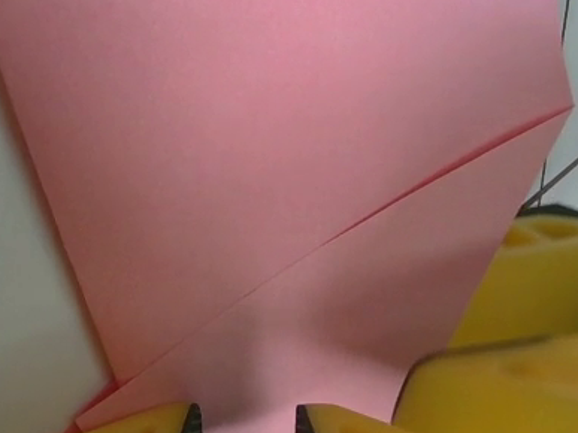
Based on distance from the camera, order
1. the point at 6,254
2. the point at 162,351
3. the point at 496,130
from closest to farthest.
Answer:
the point at 6,254 → the point at 162,351 → the point at 496,130

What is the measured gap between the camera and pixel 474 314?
12.5cm

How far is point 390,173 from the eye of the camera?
99 mm

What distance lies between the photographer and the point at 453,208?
10.9 centimetres

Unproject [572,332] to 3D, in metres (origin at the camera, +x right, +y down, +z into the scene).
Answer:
(0.062, 0.025, 0.135)

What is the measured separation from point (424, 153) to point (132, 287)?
0.054m

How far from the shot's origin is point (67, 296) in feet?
0.244

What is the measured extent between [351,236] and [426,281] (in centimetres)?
2.2

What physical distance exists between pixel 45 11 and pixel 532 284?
0.108m

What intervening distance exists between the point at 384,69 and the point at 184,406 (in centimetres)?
6.0

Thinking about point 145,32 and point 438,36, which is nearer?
point 145,32

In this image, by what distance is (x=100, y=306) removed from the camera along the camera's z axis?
7.8cm

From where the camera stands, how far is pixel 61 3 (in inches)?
2.50

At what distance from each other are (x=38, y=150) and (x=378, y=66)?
0.052 metres

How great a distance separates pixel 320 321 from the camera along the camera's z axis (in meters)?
0.103

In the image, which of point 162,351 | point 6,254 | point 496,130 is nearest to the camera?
point 6,254

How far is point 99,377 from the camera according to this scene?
0.267 ft

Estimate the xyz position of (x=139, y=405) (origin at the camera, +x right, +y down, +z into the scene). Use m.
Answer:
(-0.022, 0.028, 0.086)

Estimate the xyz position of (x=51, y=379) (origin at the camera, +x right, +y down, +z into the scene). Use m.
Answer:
(-0.031, 0.021, 0.075)

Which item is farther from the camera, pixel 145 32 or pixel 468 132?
pixel 468 132

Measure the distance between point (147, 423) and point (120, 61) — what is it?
48 millimetres

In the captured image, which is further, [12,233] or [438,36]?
[438,36]

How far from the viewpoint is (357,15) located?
0.286 ft
